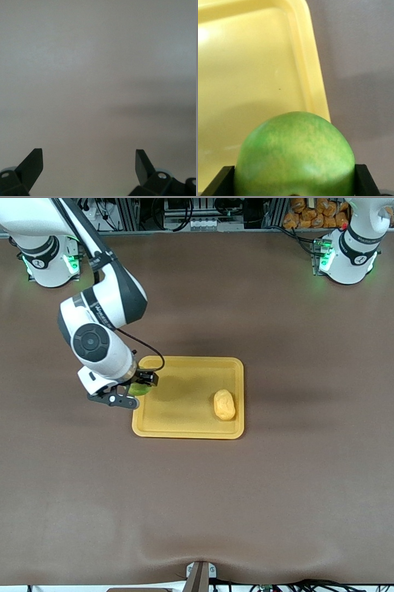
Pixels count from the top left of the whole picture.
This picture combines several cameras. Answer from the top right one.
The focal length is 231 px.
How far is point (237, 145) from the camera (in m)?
0.281
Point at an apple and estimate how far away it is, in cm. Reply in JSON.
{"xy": [295, 169], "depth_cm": 12.4}
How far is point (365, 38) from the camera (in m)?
0.246
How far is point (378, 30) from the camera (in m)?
0.244
